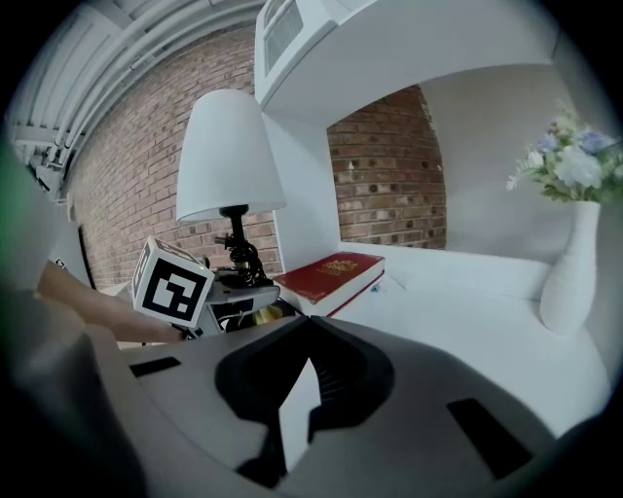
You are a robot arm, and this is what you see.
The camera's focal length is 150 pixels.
I want to know how far the point at (291, 164) is from the camera. Answer in cm. Roughly is fine. Answer in JSON.
=> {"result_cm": 37}
Determine whether the point at (337, 224) or the point at (187, 291) is closer to the camera. Answer in JSON.
=> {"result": "point at (187, 291)"}
Is the distance from the camera to the point at (350, 266) smaller than the distance from the camera to the point at (214, 260)? Answer in JSON.
=> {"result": true}
The point at (379, 346) is it farther from camera than the point at (198, 308)? Answer in JSON.
=> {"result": false}
